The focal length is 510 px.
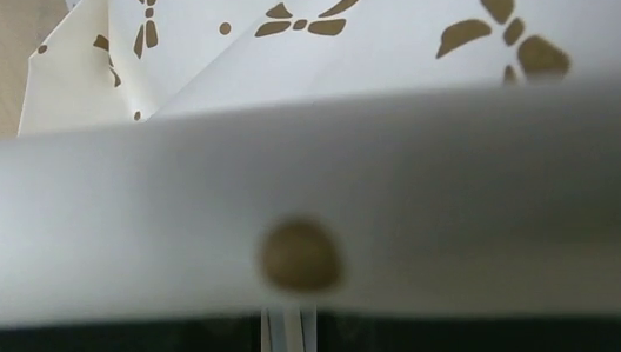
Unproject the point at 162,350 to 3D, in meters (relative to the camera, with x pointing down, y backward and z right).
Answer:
(0.013, -0.039, -0.011)

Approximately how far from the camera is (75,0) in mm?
192

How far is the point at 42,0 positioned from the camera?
19.5 centimetres

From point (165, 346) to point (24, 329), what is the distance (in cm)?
1.0

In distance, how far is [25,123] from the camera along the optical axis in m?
0.20

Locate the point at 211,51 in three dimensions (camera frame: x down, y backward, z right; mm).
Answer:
(-42, -167, -33)

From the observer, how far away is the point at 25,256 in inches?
2.58

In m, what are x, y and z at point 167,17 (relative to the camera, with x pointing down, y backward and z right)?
(-0.055, -0.174, -0.050)

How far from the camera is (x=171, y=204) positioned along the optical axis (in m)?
0.06

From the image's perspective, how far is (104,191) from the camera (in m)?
0.07

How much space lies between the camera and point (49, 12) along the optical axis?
19.4 cm

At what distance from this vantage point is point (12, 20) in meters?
0.20

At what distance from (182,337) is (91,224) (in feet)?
0.10

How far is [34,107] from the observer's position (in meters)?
0.20
